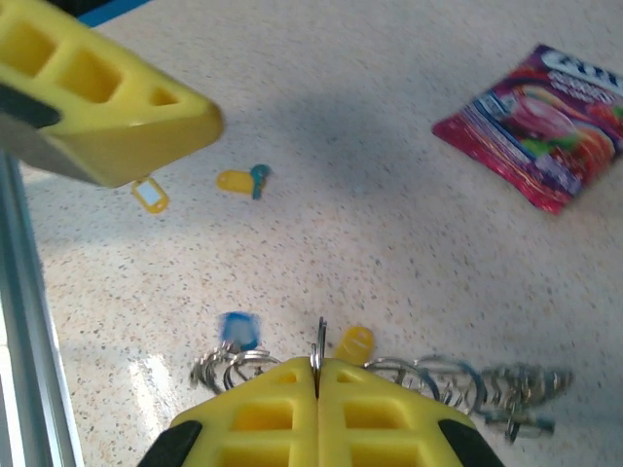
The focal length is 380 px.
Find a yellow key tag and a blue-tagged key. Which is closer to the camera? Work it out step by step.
Yellow key tag: at (148, 192), depth ≈ 37.0 cm
Blue-tagged key: at (238, 326), depth ≈ 29.3 cm
Depths: 29.3 < 37.0
Answer: blue-tagged key
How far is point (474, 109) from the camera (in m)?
0.329
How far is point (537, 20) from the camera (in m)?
0.406
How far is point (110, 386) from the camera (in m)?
0.284
